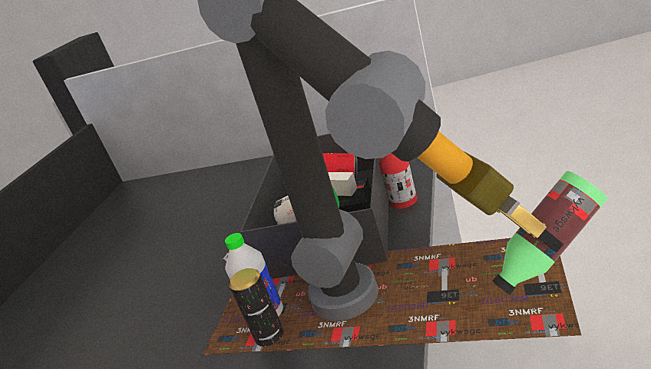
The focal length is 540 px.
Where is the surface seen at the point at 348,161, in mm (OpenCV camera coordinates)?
(52, -50, 1200)

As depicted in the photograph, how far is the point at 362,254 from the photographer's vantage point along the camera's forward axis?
102.3cm

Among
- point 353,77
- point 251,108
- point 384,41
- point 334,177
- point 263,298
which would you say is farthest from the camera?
point 251,108

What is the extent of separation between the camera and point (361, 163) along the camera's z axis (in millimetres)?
1351

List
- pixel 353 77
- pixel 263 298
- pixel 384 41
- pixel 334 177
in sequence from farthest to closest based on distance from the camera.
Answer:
pixel 384 41, pixel 334 177, pixel 263 298, pixel 353 77

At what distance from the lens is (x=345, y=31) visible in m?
1.38

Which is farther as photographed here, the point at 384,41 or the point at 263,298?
the point at 384,41

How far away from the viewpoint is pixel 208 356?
3.082ft

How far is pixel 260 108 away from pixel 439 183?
899mm

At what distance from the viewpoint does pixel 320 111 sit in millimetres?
1514

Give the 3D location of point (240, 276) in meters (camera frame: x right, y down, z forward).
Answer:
(-0.138, 0.149, 0.879)

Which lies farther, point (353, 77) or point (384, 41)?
point (384, 41)

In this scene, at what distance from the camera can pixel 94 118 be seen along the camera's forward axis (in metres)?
1.67

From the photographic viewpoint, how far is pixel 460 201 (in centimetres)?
236.5

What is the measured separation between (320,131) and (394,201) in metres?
0.45

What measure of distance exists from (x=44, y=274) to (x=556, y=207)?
1227 millimetres

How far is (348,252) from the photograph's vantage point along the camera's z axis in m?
0.88

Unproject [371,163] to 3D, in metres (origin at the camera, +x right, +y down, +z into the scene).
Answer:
(0.114, -0.053, 1.348)

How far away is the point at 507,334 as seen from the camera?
797 millimetres

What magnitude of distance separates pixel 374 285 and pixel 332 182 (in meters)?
0.30

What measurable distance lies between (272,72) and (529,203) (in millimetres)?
1748

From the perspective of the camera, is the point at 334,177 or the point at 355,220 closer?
the point at 355,220

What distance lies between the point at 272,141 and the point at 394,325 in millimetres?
357
